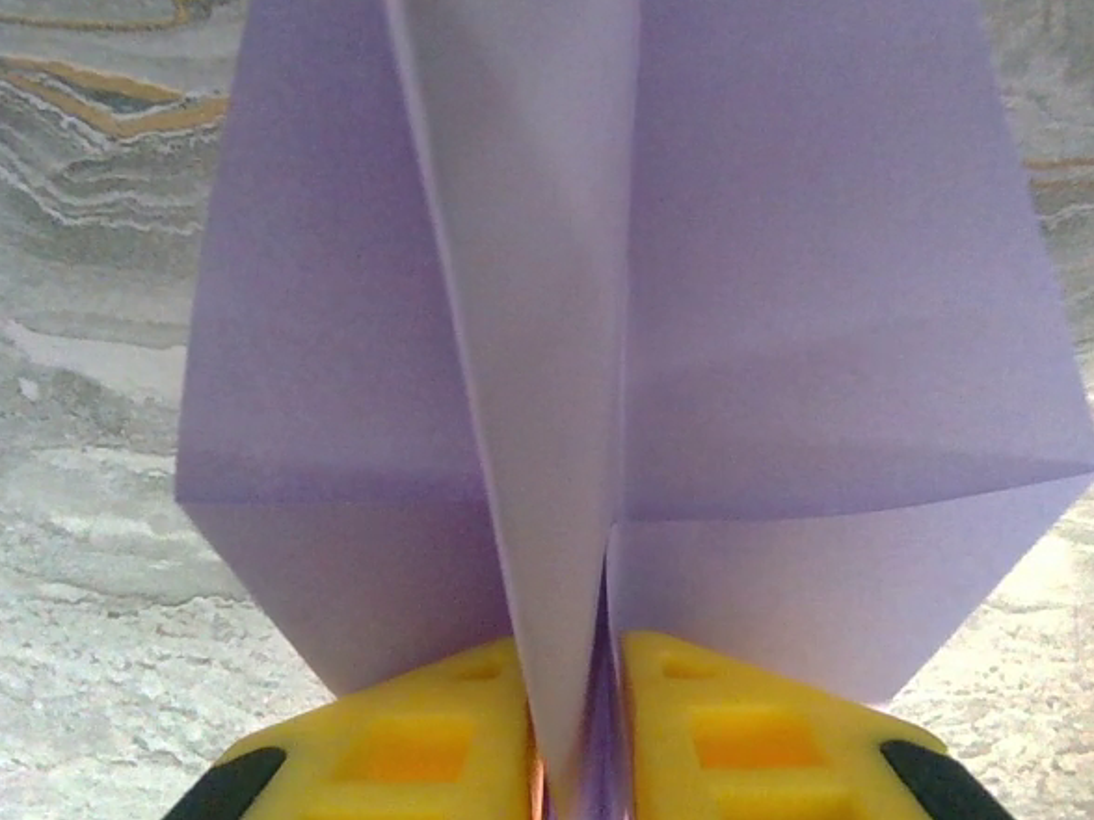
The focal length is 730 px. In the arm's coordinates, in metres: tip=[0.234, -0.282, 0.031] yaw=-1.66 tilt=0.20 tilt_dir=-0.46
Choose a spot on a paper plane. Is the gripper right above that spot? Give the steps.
Paper plane: pixel (819, 285)
Going straight down, the gripper lands at: (569, 604)
Gap right in the image ≈ 0.033 m
Gap up in the image ≈ 0.047 m
Image right, in the arm's axes = (cos(yaw), sin(yaw)) = (cos(-1.66), sin(-1.66)) = (-0.089, -0.996)
Image up, in the arm's axes = (-sin(yaw), cos(yaw)) = (0.996, -0.089)
Move = gap right × image right + gap up × image up = 0.033 × (-0.089, -0.996) + 0.047 × (0.996, -0.089) = (0.044, -0.037) m
New position = tip + move = (0.234, -0.282) + (0.044, -0.037) = (0.278, -0.319) m
Distance to move = √(0.044² + (-0.037)²) = 0.057 m
Lined up (within 0.02 m)? 0.057 ≥ 0.02, so no
